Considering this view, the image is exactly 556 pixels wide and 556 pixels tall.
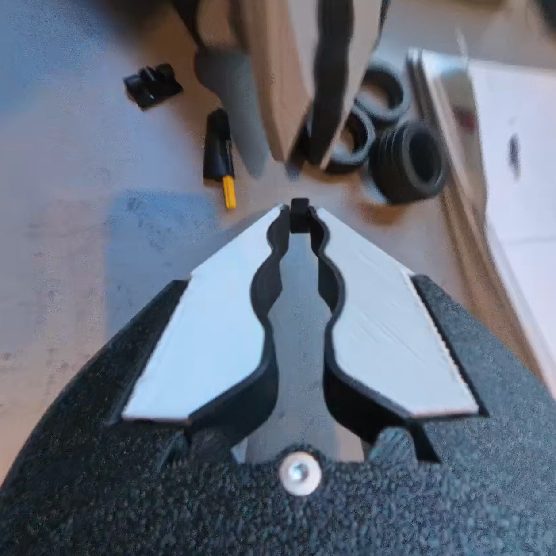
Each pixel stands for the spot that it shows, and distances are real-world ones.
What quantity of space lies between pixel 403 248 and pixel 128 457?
172 millimetres

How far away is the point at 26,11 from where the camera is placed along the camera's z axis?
171mm

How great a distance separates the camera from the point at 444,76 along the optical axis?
0.699 feet

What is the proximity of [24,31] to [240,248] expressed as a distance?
0.166 metres

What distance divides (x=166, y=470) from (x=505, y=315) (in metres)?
0.182

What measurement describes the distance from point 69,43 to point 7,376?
0.154 meters

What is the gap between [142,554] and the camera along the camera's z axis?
0.159 feet

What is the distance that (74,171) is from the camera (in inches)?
6.45

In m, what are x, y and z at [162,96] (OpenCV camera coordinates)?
(-0.058, -0.093, 0.178)

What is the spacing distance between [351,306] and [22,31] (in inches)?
8.04

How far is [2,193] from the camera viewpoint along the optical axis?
155mm

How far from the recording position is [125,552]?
49 millimetres

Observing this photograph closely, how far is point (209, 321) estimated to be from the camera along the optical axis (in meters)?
0.085

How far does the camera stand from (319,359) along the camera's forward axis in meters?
0.174

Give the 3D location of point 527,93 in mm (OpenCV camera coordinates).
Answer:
(188, -138, 241)

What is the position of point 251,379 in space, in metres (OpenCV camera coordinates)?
(-0.005, 0.019, 0.072)

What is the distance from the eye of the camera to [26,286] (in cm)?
15.2
